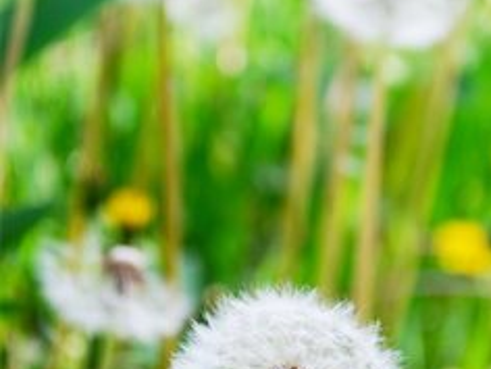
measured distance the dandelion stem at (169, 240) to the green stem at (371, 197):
6 centimetres
